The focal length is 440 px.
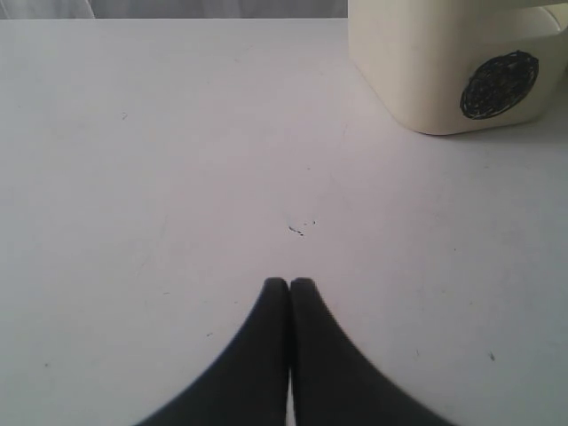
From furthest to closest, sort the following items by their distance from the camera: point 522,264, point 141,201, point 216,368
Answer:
1. point 141,201
2. point 522,264
3. point 216,368

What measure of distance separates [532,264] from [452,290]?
0.062m

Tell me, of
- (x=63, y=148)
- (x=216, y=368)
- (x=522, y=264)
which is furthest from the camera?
(x=63, y=148)

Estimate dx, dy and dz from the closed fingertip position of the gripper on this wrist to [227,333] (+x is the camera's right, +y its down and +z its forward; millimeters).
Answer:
(-35, 53, 145)

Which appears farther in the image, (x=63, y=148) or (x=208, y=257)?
(x=63, y=148)

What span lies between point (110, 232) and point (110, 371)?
119 mm

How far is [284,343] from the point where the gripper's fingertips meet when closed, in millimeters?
32

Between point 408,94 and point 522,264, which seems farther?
point 408,94

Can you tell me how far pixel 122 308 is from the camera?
0.282 m

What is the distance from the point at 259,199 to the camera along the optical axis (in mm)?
361

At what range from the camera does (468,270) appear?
295 millimetres

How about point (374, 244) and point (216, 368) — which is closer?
point (216, 368)

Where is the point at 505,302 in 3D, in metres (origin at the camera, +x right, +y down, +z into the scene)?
(0.138, 0.068, 0.274)

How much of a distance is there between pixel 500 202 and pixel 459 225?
47 mm

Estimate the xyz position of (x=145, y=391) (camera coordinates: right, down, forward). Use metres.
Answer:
(-0.074, 0.108, 0.239)

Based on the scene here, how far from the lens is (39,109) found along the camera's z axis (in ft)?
1.646

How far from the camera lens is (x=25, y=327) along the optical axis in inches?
10.81

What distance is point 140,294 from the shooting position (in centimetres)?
29.0

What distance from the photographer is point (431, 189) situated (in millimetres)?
362

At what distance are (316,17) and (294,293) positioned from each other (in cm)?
71.8

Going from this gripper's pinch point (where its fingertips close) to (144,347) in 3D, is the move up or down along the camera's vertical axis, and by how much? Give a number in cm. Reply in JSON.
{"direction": "down", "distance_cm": 5.9}

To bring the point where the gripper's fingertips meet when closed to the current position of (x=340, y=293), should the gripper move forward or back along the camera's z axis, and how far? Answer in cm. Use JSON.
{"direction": "forward", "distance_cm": 16.4}

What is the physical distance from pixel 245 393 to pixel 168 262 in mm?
256

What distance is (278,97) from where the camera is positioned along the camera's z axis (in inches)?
19.80

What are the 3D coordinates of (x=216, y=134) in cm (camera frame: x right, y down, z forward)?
(-6.8, -6.0, 44.4)

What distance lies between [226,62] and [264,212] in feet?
1.026

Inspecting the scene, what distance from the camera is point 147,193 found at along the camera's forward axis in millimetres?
374
